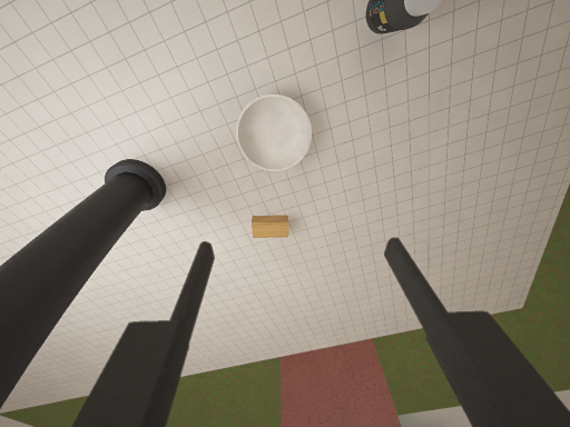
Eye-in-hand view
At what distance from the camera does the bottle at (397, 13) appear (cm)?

23.1 centimeters

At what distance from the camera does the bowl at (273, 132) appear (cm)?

36.3 centimeters

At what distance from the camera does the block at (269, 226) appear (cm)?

43.9 centimeters

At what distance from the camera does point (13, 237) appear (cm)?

46.3 centimeters

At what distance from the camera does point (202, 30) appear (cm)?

29.5 centimeters

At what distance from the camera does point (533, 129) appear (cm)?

37.6 centimeters

